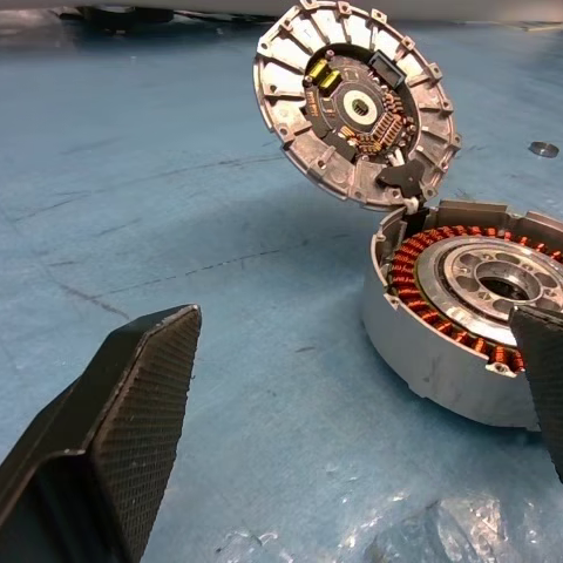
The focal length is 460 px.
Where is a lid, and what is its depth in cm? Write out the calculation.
Pixel: (357, 106)
Edge pixels: (275, 24), (438, 187)
Span in the image = √((438 − 275)² + (187 − 24)²) = 231 px
True span ≈ 8.7 cm
Distance from the camera = focal length × true span ÷ span in the image = 460 × 8.7 ÷ 231 = 17.3 cm
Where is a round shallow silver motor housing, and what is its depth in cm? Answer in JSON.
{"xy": [440, 368], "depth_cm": 12.4}
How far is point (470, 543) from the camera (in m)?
0.108
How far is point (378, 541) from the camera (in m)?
0.107
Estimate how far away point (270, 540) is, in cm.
10.4
